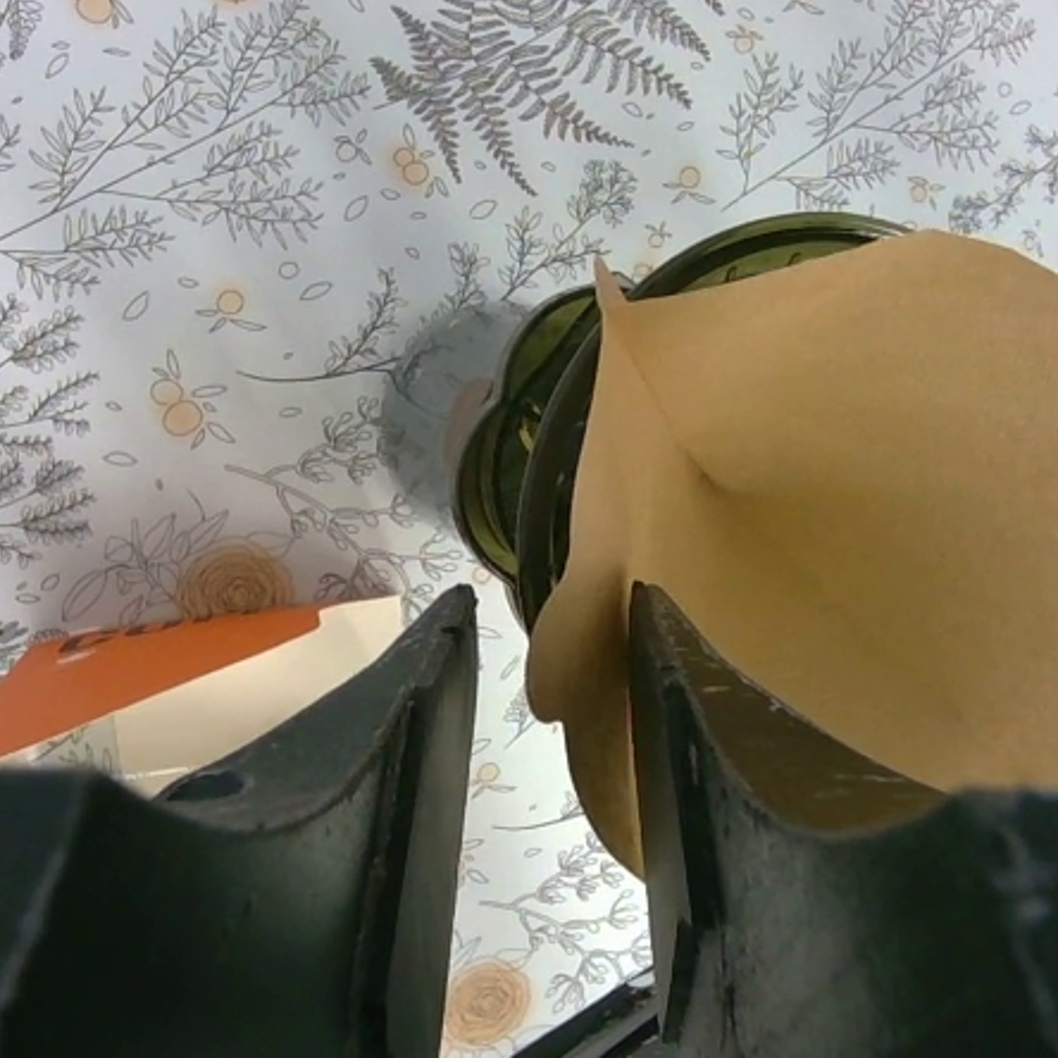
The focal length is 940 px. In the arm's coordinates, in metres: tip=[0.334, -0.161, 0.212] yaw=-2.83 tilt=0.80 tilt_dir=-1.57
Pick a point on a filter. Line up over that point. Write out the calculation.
Filter: at (906, 511)
Where the gripper would land: (549, 612)
Offset right in the image ≈ 0.067 m
Offset up in the image ≈ 0.013 m
Image right, in the arm's axes = (cos(yaw), sin(yaw)) = (cos(-2.83), sin(-2.83)) = (-0.952, -0.307)
Image up, in the arm's axes = (-sin(yaw), cos(yaw)) = (0.307, -0.952)
Move = offset right × image right + offset up × image up = 0.067 × (-0.952, -0.307) + 0.013 × (0.307, -0.952) = (-0.060, -0.033) m
Goal = tip + move = (0.334, -0.161) + (-0.060, -0.033) = (0.274, -0.194) m
Length of the move = √((-0.060)² + (-0.033)²) = 0.068 m
Lined up before moving (within 0.02 m)? 0.068 ≥ 0.02, so no
